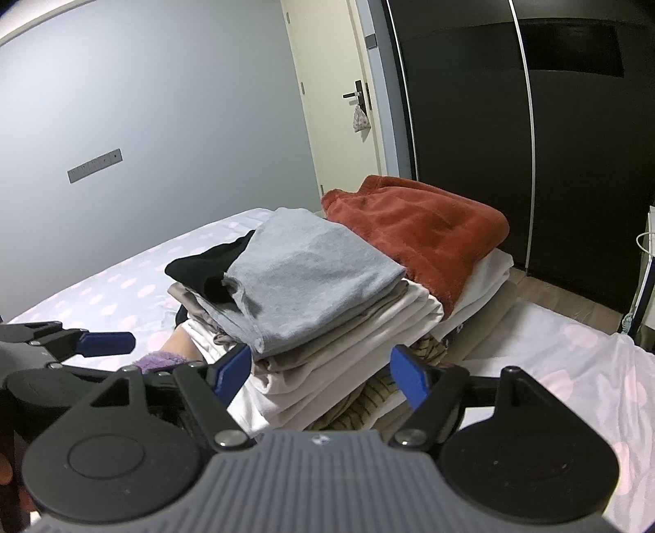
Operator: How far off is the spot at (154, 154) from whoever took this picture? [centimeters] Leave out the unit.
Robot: 186.8
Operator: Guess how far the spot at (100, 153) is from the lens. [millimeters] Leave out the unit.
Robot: 1638
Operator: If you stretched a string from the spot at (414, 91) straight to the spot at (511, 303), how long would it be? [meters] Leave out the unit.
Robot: 1.471
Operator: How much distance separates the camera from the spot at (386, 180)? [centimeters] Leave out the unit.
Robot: 62.0
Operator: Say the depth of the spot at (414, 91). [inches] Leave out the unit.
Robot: 58.3
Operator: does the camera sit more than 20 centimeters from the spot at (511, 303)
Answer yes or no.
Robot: yes
